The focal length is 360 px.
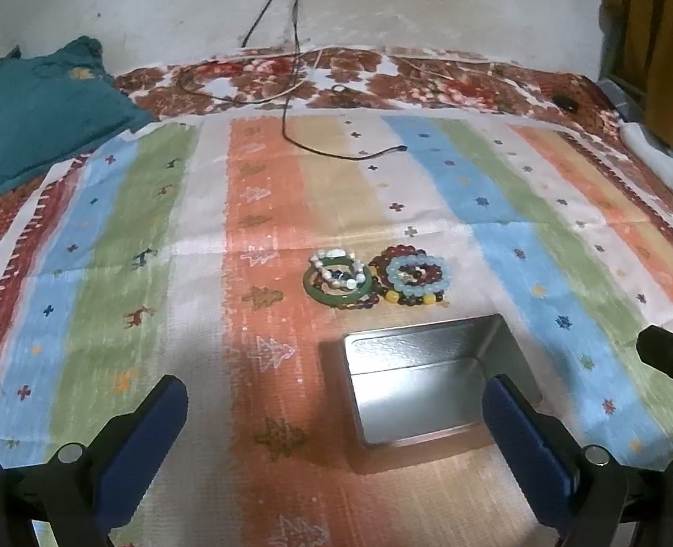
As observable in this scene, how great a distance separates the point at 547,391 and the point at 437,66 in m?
0.964

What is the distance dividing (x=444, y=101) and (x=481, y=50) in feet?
1.247

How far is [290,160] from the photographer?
0.576 meters

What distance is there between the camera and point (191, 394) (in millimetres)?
285

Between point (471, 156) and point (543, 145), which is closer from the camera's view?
point (471, 156)

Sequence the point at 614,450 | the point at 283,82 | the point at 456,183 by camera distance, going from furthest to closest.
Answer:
the point at 283,82, the point at 456,183, the point at 614,450

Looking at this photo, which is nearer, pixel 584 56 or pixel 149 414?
pixel 149 414

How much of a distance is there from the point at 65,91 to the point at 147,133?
0.975 feet

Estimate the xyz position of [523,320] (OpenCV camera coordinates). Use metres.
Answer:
(0.211, 0.052, 0.369)

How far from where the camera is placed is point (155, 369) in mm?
300

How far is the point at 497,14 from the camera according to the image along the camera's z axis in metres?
0.885

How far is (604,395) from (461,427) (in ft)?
0.729

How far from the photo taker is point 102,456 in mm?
64

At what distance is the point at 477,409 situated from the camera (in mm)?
294

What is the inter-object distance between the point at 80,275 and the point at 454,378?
0.446 m

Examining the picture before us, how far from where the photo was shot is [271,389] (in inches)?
11.64

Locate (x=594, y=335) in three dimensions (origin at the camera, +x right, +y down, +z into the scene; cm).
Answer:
(31.4, 7.4, 35.5)

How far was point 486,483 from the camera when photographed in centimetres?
24.1

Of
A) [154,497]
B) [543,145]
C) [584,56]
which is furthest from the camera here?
[584,56]

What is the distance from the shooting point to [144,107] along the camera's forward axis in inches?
28.31

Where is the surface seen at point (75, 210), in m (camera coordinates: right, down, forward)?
(-0.422, -0.103, 0.469)

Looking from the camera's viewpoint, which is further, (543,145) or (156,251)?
(543,145)

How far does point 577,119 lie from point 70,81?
4.794 ft
